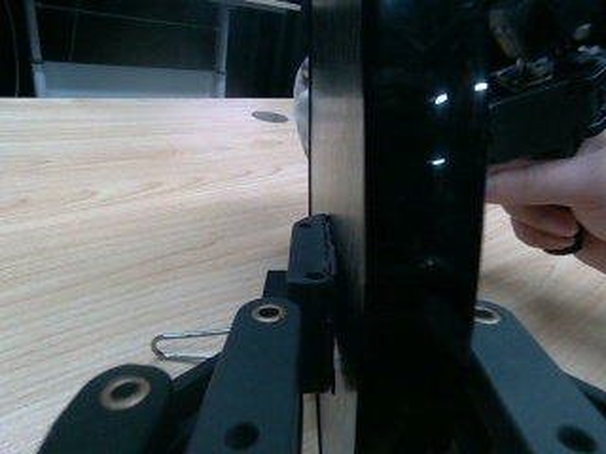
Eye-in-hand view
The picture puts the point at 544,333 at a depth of 24.8cm.
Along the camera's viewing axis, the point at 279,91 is 186.0cm out.
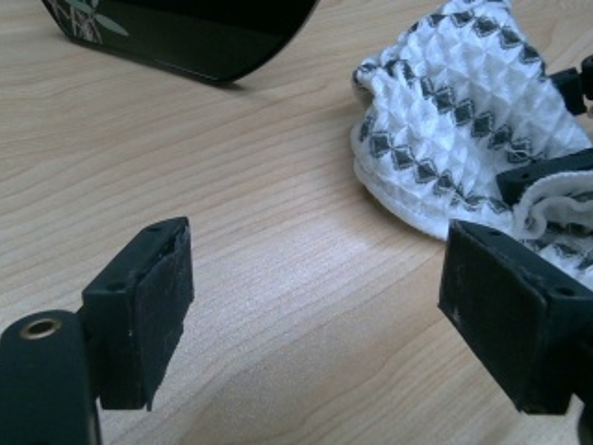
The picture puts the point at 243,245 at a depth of 15.4cm.
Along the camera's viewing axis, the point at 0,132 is 17.2cm out.
